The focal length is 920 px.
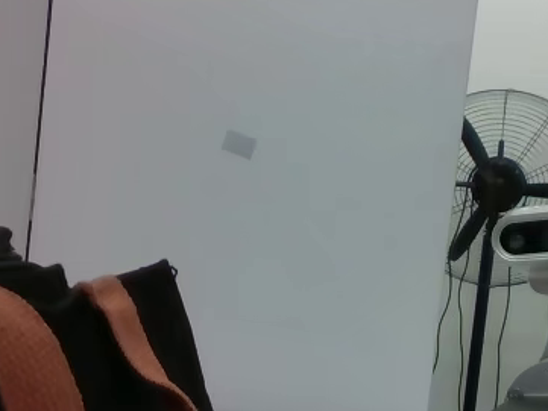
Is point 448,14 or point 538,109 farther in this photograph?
point 538,109

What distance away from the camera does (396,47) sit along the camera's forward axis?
0.813 m

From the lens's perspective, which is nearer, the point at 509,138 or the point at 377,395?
the point at 377,395

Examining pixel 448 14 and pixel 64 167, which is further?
pixel 64 167

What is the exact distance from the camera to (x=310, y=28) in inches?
32.76

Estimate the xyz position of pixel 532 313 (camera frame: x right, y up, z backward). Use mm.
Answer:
(584, -244, -2063)

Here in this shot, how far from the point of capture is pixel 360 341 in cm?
83.4

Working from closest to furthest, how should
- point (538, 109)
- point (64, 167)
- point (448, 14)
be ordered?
point (448, 14)
point (64, 167)
point (538, 109)

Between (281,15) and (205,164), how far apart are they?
0.153m

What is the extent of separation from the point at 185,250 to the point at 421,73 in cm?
27.3

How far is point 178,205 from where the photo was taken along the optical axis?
2.877ft

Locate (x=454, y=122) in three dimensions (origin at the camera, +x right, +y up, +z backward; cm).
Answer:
(15.8, 7.3, -80.5)

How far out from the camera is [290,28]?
83.7 cm

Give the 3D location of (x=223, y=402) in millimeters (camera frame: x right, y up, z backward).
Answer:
(-47, -186, -869)

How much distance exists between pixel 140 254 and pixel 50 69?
0.641 feet

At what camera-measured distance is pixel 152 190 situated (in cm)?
88.3

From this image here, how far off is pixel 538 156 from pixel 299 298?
1282 mm

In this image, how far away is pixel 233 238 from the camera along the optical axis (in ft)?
2.832

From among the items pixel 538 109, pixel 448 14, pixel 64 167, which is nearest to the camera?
pixel 448 14

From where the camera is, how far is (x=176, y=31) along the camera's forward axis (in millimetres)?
867

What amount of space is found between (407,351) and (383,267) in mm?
78

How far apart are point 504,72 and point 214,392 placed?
134.4 cm

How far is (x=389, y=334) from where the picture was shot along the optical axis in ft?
2.712
